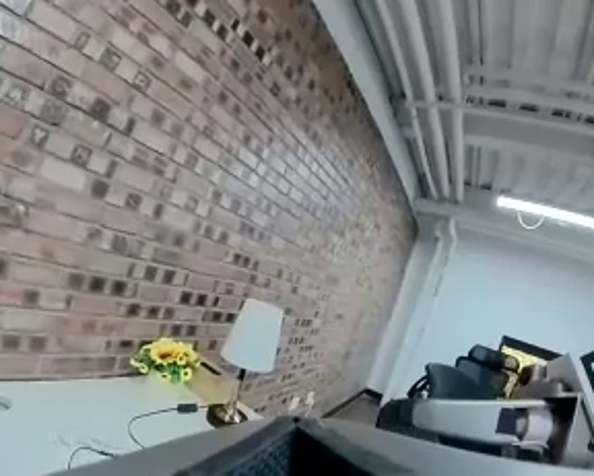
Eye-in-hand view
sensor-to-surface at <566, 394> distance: 17.1 centimeters
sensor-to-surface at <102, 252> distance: 73.4 centimeters
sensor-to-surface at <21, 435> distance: 41.2 centimeters
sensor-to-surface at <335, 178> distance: 171.4 centimeters
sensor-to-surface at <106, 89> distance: 65.2 centimeters
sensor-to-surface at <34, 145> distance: 54.3 centimeters
